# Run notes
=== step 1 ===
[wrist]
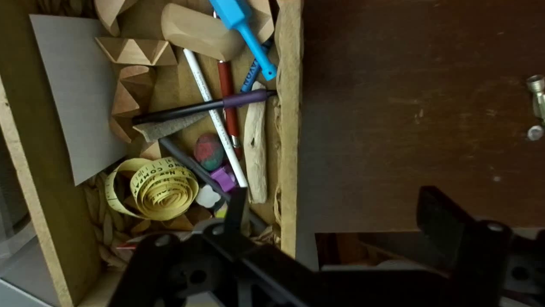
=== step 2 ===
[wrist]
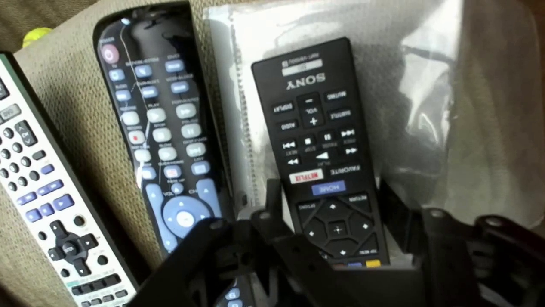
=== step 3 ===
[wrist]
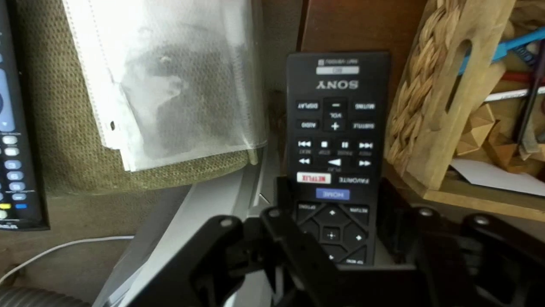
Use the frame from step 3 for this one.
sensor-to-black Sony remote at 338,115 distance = 5.5 in
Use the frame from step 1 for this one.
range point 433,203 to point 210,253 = 4.0 in
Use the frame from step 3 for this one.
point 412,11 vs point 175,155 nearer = Point 175,155
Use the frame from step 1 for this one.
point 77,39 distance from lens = 10.0 in
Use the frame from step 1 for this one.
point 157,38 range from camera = 11.0 in
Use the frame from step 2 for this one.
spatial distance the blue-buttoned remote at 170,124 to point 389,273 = 4.4 in
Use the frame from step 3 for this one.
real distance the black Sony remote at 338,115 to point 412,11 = 10.3 in
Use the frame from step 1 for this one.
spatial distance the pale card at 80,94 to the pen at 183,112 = 3.2 in
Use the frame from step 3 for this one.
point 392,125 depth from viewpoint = 14.3 in
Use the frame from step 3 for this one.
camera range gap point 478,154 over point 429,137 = 3.8 in
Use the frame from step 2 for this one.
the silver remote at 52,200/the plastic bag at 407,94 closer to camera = The plastic bag
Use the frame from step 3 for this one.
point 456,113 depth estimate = 10.3 in
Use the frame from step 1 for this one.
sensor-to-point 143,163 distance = 11.6 in
